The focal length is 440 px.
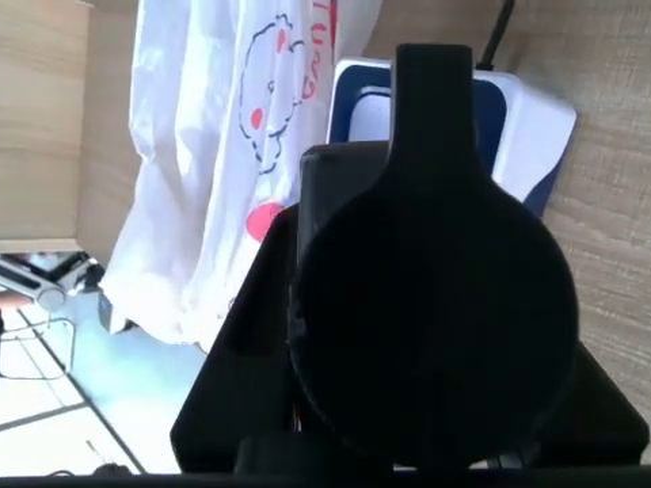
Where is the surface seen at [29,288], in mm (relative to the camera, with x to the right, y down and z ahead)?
(-1123, 167, 1672)

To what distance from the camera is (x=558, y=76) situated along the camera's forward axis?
0.200 metres

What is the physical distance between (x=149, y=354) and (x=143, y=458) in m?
0.561

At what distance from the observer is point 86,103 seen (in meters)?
0.615

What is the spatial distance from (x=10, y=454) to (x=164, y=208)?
8.956 feet

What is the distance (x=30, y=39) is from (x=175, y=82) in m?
0.342

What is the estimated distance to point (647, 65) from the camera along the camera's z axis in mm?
176

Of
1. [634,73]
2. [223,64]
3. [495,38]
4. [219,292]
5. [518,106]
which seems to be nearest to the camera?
[518,106]

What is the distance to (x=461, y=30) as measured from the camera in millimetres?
233

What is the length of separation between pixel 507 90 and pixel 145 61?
0.309 metres

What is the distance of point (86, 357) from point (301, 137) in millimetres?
3047

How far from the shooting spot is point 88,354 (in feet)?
9.045

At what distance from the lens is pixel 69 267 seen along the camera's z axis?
5.925 ft

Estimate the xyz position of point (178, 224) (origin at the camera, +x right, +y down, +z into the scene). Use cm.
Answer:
(-12.7, -1.7, 38.1)

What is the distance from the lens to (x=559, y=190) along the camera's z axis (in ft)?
0.654

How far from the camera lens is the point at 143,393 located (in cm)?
225.0

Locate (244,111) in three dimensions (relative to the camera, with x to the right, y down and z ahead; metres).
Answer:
(-0.040, -0.066, 0.220)

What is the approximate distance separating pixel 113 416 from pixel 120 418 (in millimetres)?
101

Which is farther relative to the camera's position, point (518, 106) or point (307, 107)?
point (307, 107)

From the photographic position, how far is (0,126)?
0.560 m

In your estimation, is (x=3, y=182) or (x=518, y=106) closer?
(x=518, y=106)

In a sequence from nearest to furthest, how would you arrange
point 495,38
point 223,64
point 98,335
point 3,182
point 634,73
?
point 634,73
point 495,38
point 223,64
point 3,182
point 98,335

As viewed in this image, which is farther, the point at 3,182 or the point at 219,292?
the point at 3,182
